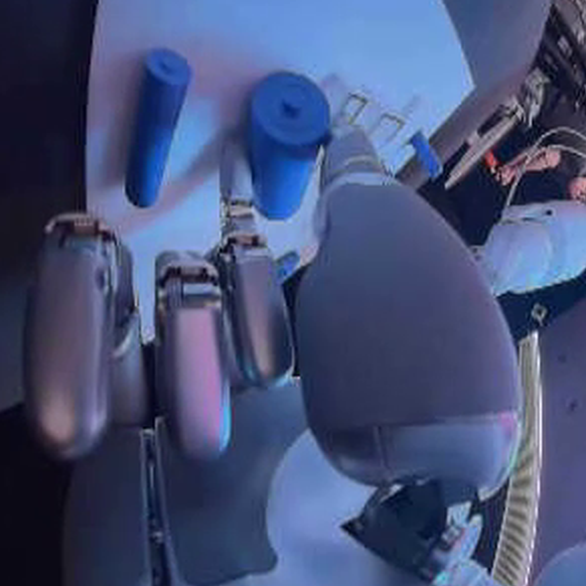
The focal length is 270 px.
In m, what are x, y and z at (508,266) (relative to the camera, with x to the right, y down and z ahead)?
(0.323, -0.016, 0.334)

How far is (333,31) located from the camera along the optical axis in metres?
0.10

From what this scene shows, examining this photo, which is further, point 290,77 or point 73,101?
point 290,77

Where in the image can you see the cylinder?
(284, 137)

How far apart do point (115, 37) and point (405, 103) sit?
0.704 feet

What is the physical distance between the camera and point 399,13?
10.2 cm

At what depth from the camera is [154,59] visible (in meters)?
0.06

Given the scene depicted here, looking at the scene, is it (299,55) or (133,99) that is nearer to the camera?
(133,99)

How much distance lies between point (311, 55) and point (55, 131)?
107 mm

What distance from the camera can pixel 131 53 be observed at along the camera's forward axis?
5.9 cm

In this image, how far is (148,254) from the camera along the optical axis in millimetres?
160

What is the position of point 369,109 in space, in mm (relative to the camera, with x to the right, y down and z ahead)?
(45, -83, 137)

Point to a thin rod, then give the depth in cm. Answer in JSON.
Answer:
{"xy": [156, 127], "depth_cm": 7.0}

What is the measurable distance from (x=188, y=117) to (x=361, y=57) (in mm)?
95

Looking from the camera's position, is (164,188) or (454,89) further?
(454,89)

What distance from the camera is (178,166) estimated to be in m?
0.12

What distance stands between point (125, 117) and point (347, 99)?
10.5 cm

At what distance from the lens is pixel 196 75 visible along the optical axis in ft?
0.26

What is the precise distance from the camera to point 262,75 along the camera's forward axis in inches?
3.87
